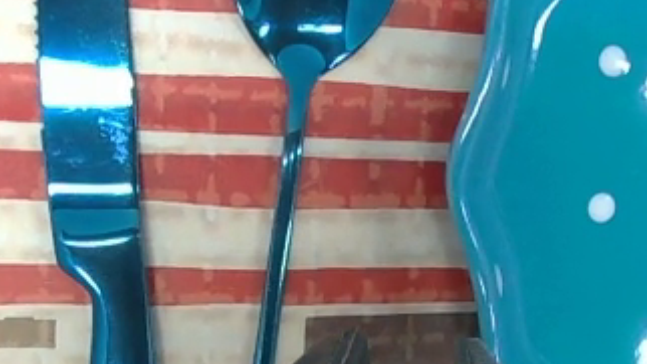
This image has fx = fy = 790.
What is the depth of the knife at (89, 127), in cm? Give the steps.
Actual size: about 2.0 cm
Opposite edges: (43, 131), (136, 124)
Size in pixels = sqrt((136 - 43)^2 + (131 - 124)^2) = 93 px
Distance = focal length * actual size / size in pixels = 790 * 2.0 / 93 = 17.0 cm
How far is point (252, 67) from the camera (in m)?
0.182
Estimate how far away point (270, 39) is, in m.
0.175
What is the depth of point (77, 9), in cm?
17.0
